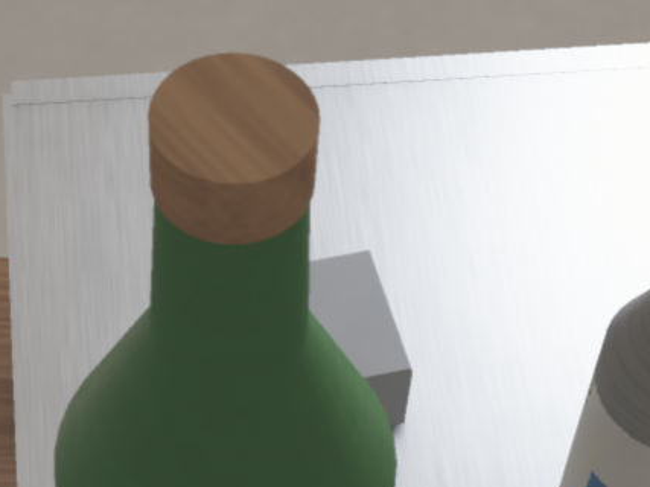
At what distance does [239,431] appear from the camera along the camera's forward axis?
1.270ft

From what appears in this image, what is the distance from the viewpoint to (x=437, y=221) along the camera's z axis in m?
0.713

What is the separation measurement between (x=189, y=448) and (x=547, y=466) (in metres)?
0.283

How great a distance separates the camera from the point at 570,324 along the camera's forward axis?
688 millimetres

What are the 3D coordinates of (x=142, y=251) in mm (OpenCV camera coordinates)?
(-65, 3, 697)

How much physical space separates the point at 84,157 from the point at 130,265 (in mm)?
53

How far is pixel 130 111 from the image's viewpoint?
0.736 m

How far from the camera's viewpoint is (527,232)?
0.712 metres

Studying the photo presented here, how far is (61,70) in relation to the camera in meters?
2.241

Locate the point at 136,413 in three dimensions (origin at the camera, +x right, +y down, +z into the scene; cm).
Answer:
(-3.8, 3.4, 39.5)

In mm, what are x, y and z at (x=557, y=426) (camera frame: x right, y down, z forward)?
(79, 62, 662)

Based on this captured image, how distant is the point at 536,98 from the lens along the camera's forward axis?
2.465ft

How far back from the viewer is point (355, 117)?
2.429ft

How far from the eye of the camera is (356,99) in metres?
0.746
